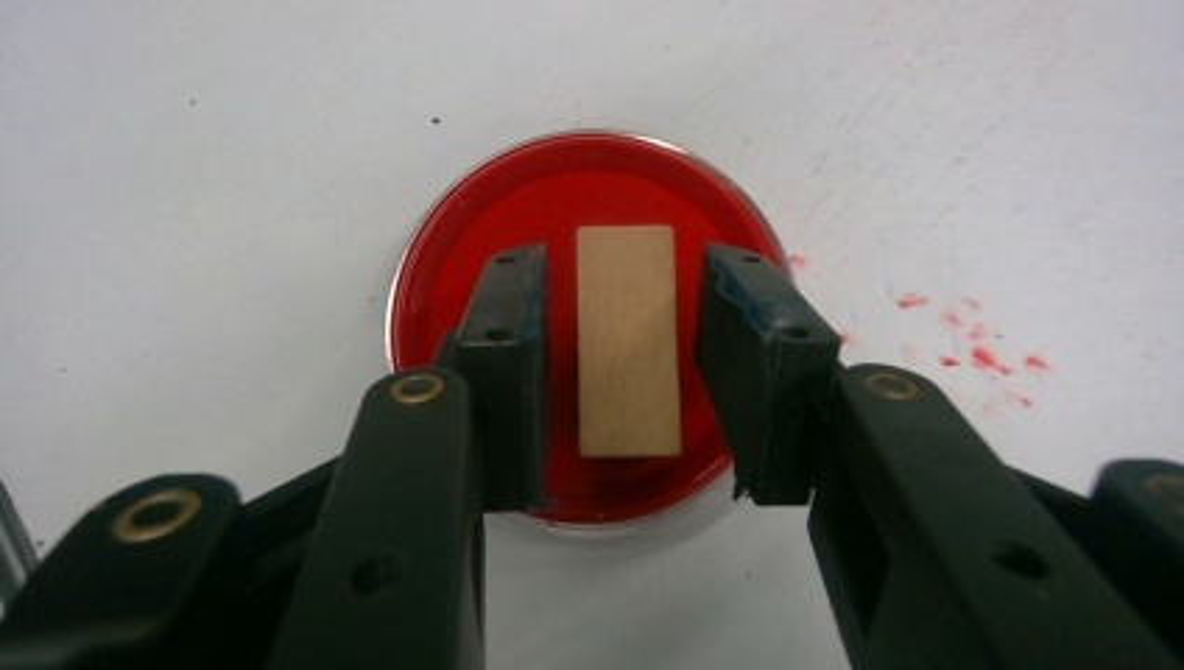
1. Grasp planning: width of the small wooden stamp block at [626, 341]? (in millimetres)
About 16 mm across.
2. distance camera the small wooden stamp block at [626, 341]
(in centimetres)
I'd estimate 9.8 cm.
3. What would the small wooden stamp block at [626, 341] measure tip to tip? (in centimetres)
I make the small wooden stamp block at [626, 341] about 3.7 cm.
